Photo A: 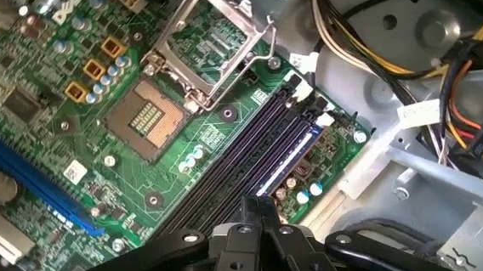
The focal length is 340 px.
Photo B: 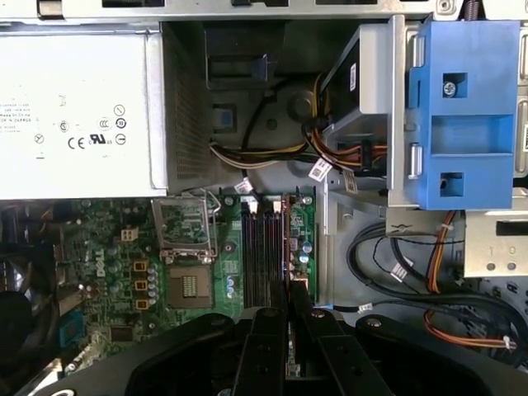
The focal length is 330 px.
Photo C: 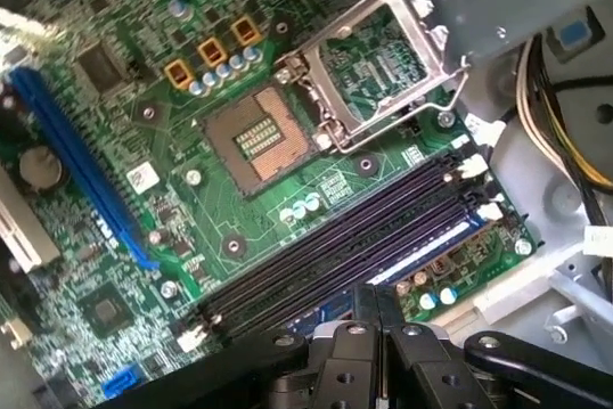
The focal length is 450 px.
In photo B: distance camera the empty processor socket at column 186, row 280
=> Roughly 30 centimeters.
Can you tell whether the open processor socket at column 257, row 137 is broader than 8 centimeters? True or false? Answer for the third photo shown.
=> False.
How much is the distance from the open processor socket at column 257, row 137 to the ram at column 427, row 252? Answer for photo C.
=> Roughly 9 centimeters.
